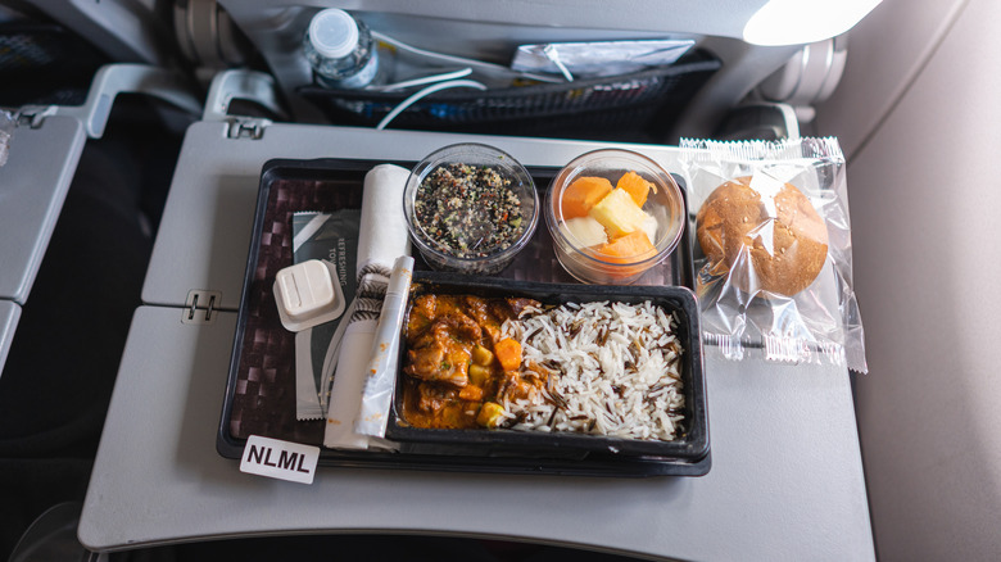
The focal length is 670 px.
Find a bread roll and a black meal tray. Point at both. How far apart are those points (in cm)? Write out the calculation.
Bread roll: pixel (762, 235), depth ~ 42.1 cm
Black meal tray: pixel (277, 344), depth ~ 42.6 cm
Offset in the image plane ~ 31.3 cm
Depth offset = 42.6 - 42.1 = 0.5 cm
Total distance = sqrt(offset in the image plane**2 + depth offset**2) = sqrt(31.3**2 + 0.5**2) = 31.3 cm
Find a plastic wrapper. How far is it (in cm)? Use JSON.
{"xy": [773, 249], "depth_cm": 42.0}
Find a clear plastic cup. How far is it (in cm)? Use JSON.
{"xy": [653, 207], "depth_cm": 43.7}
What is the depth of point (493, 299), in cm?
41.2
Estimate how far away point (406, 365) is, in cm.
39.1
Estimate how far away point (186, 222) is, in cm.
46.3
